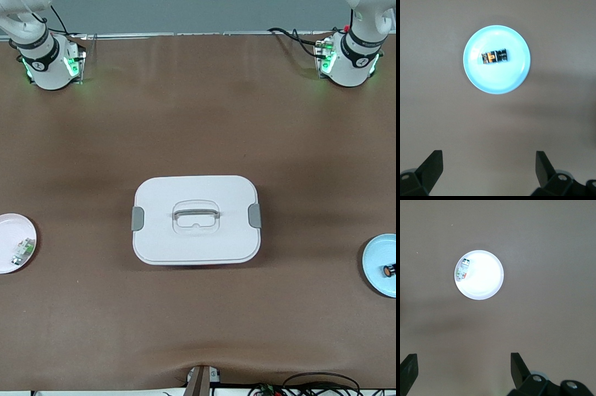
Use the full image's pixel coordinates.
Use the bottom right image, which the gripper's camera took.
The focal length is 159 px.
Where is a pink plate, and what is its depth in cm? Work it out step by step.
Location: (486, 281)
Endpoints: (479, 250), (479, 299)
Apparent span = 299 - 250 = 49 px
Physical span: about 18.4 cm
Distance = focal length * physical span / apparent span = 159 * 18.4 / 49 = 59.7 cm
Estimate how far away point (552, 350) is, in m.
0.647
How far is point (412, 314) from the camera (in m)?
0.634
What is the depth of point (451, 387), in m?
0.679
